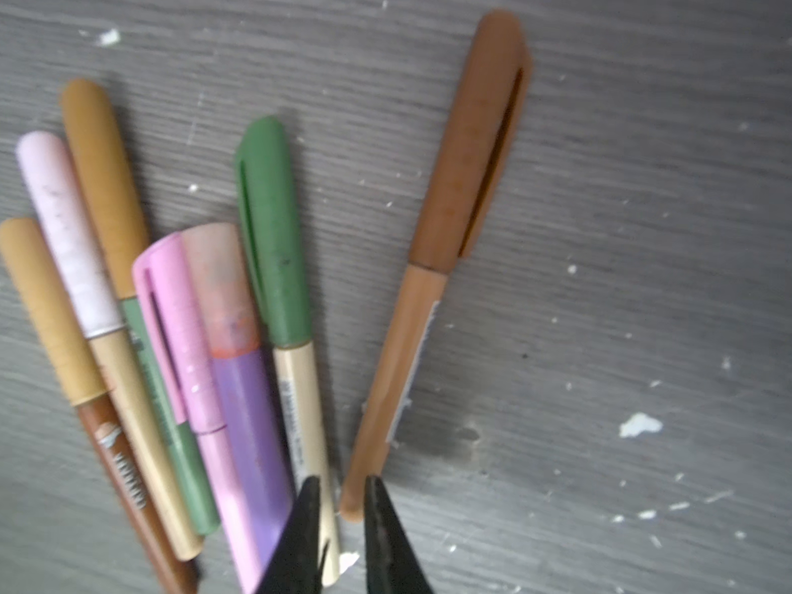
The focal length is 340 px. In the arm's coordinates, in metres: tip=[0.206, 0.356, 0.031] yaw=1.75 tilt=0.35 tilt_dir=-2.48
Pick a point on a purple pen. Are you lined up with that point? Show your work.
Purple pen: pixel (213, 251)
Where the gripper would land: (362, 452)
Error right in the picture: about -0.042 m
Error up in the picture: about 0.061 m
Picture right, in the arm's axes = (cos(yaw), sin(yaw)) = (cos(1.75), sin(1.75)) = (-0.178, 0.984)
Picture up, in the arm's axes = (-sin(yaw), cos(yaw)) = (-0.984, -0.178)
Move = error right * picture right + error up * picture up = -0.042 * (-0.178, 0.984) + 0.061 * (-0.984, -0.178) = (-0.053, -0.052) m
Goal = tip + move = (0.206, 0.356) + (-0.053, -0.052) = (0.153, 0.304) m
Length of the move = sqrt((-0.053)^2 + (-0.052)^2) = 0.074 m
Lined up (within 0.02 m)? 0.074 >= 0.02, so no
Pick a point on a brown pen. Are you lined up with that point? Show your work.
Brown pen: pixel (488, 100)
Where the gripper would land: (362, 452)
Error right in the picture: about 0.031 m
Error up in the picture: about 0.096 m
Picture right, in the arm's axes = (cos(yaw), sin(yaw)) = (cos(1.75), sin(1.75)) = (-0.178, 0.984)
Picture up, in the arm's axes = (-sin(yaw), cos(yaw)) = (-0.984, -0.178)
Move = error right * picture right + error up * picture up = 0.031 * (-0.178, 0.984) + 0.096 * (-0.984, -0.178) = (-0.100, 0.013) m
Goal = tip + move = (0.206, 0.356) + (-0.100, 0.013) = (0.106, 0.369) m
Length of the move = sqrt((-0.100)^2 + 0.013^2) = 0.101 m
Lined up (within 0.02 m)? 0.101 >= 0.02, so no
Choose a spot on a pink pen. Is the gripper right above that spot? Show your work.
Pink pen: pixel (160, 270)
Where the gripper would land: (362, 452)
Error right in the picture: about -0.057 m
Error up in the picture: about 0.057 m
Picture right, in the arm's axes = (cos(yaw), sin(yaw)) = (cos(1.75), sin(1.75)) = (-0.178, 0.984)
Picture up, in the arm's axes = (-sin(yaw), cos(yaw)) = (-0.984, -0.178)
Move = error right * picture right + error up * picture up = -0.057 * (-0.178, 0.984) + 0.057 * (-0.984, -0.178) = (-0.046, -0.066) m
Goal = tip + move = (0.206, 0.356) + (-0.046, -0.066) = (0.160, 0.290) m
Length of the move = sqrt((-0.046)^2 + (-0.066)^2) = 0.080 m
Lined up (within 0.02 m)? 0.080 >= 0.02, so no
